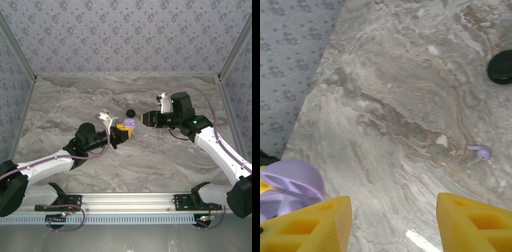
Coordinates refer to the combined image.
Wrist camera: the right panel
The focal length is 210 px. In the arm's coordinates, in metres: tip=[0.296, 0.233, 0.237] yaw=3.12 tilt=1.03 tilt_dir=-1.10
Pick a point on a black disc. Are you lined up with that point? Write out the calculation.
Black disc: at (506, 66)
Spot straight below the gripper: (504, 209)
Error right in the image ~ 0.046 m
Error up in the image ~ 0.178 m
Image right, in the arm's axes = (cos(yaw), sin(yaw)) = (cos(3.12), sin(3.12)) = (-1.000, 0.022)
Image up, in the arm's axes = (-sin(yaw), cos(yaw)) = (-0.022, -1.000)
Move = error right * image right + error up * image up = 0.046 * (-1.000, 0.022) + 0.178 * (-0.022, -1.000) = (-0.050, -0.177) m
New position = tip + move = (0.296, 0.233) + (-0.050, -0.177) = (0.246, 0.056) m
Length of the move = sqrt((-0.050)**2 + (-0.177)**2) = 0.184 m
Lined up (within 0.02 m)? 0.184 >= 0.02, so no
